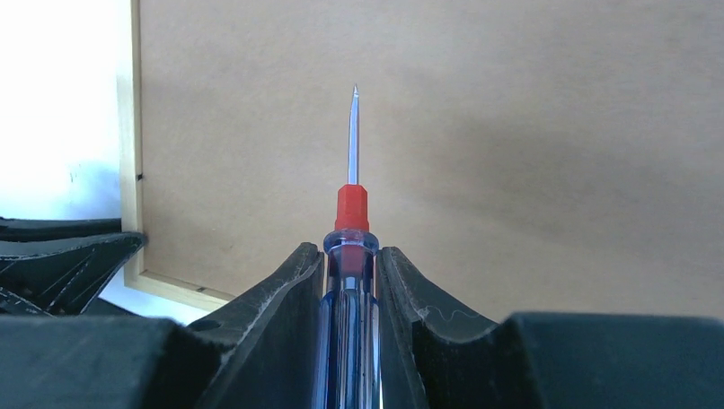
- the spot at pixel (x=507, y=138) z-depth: 23.6 centimetres
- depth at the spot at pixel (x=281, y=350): 6.6 centimetres
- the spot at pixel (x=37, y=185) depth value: 34.6 centimetres
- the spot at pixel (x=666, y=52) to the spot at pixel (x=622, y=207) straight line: 8.6 centimetres
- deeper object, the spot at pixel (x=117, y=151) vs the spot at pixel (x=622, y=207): The spot at pixel (x=117, y=151)
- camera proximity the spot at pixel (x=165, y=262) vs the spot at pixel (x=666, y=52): The spot at pixel (x=666, y=52)
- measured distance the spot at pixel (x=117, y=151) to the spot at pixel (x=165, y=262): 10.0 centimetres
